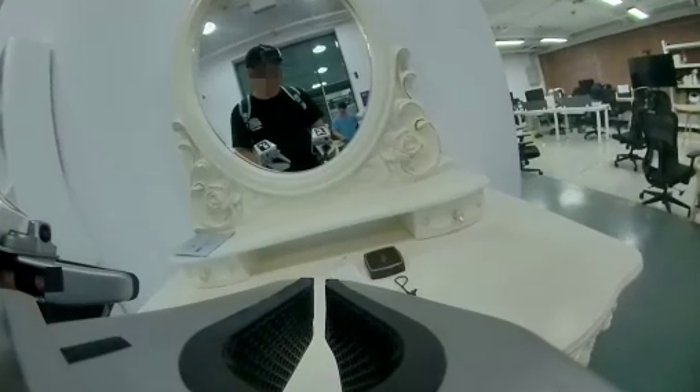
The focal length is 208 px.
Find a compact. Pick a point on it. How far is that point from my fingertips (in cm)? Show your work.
Where the fingertips would meet: at (310, 274), depth ≈ 10.7 cm
Compact: at (382, 261), depth ≈ 35.7 cm
Ahead = object depth - fingertip depth = 35.7 - 10.7 = 25.0 cm
Right of the fingertips ≈ 11.5 cm
Down from the fingertips ≈ 9.9 cm
Distance = √(ahead² + right² + down²) = √(25.0² + 11.5² + 9.9²) = 29.2 cm
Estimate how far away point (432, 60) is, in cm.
44.3
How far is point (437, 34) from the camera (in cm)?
43.6
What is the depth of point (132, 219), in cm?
56.9
